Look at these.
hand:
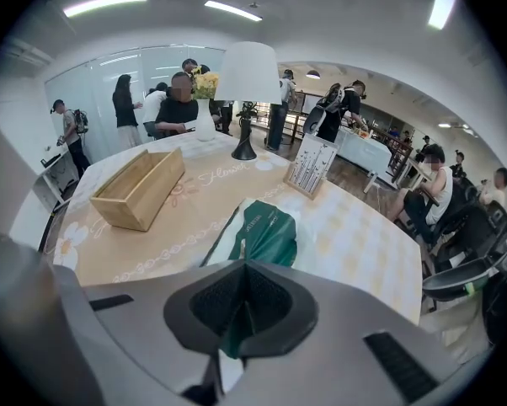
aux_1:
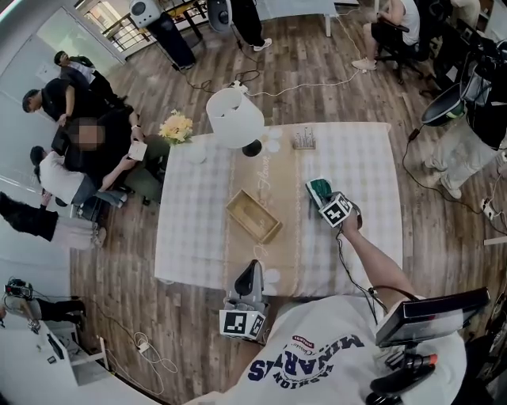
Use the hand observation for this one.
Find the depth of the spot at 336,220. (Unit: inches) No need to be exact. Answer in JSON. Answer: {"value_in": 11}
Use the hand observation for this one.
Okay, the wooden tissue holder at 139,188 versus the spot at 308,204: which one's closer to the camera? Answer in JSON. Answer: {"value": "wooden tissue holder at 139,188"}
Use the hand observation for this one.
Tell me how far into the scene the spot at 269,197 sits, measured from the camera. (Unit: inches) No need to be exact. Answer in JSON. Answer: {"value_in": 12}
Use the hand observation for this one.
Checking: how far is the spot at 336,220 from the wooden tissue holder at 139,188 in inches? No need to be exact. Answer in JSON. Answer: {"value_in": 16}
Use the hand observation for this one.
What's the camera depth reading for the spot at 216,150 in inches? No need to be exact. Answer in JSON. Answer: {"value_in": 20}
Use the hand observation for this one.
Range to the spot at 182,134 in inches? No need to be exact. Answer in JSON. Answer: {"value_in": 26}
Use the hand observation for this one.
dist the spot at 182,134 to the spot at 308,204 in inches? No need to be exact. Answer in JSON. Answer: {"value_in": 32}
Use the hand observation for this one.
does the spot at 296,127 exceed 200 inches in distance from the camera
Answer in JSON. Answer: {"value": false}
